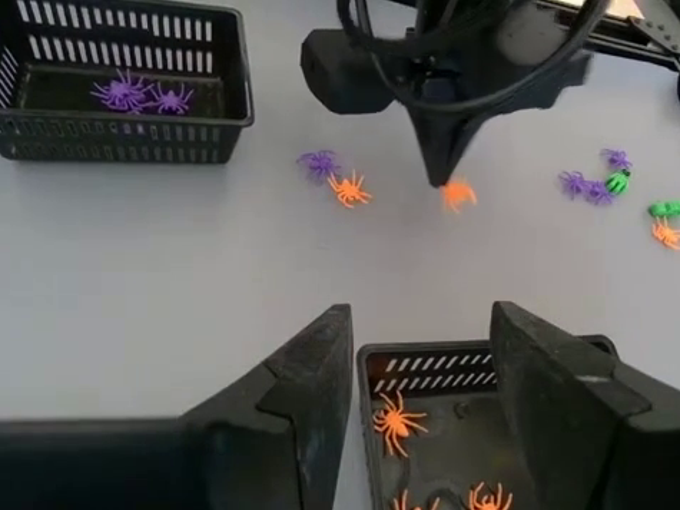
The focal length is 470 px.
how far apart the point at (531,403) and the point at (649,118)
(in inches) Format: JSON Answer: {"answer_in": 19.8}
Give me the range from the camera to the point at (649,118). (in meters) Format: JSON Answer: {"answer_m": 0.458}
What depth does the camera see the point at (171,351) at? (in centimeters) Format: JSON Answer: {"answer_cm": 25.5}
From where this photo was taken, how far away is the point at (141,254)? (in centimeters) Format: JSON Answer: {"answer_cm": 28.0}
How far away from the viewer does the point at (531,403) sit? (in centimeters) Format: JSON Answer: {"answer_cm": 8.1}
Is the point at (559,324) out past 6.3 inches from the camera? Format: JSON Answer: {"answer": true}
